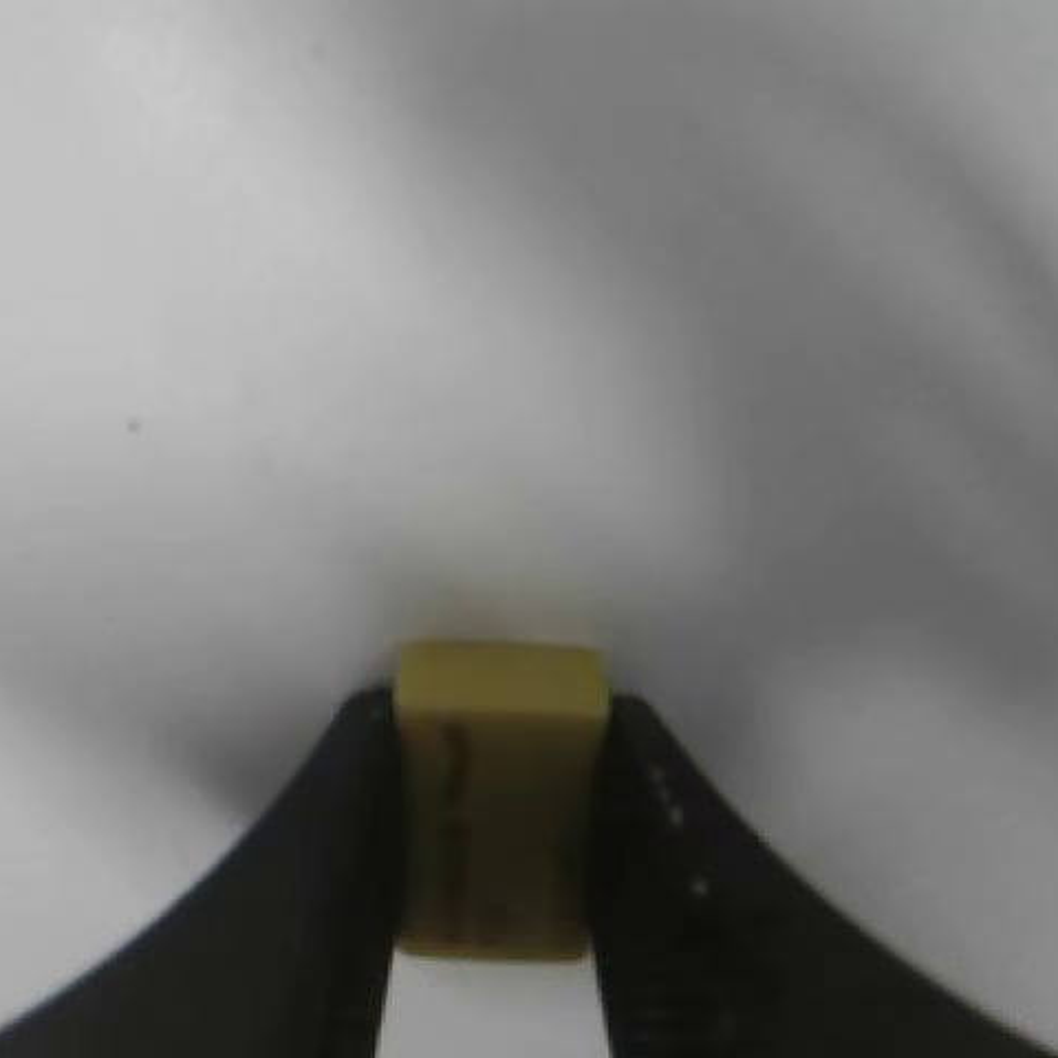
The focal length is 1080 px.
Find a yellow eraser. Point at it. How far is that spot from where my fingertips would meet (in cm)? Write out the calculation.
Where the fingertips would meet: pixel (492, 774), depth ≈ 12.0 cm
Yellow eraser: pixel (499, 794), depth ≈ 10.9 cm
Ahead = object depth - fingertip depth = 10.9 - 12.0 = -1.1 cm
Right of the fingertips ≈ 0.0 cm
Down from the fingertips ≈ -0.1 cm
Total distance = √(ahead² + right² + down²) = √((-1.1)² + 0.0² + (-0.1)²) = 1.1 cm
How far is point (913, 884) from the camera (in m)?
0.127
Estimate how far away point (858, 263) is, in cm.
9.8
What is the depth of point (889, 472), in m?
0.106
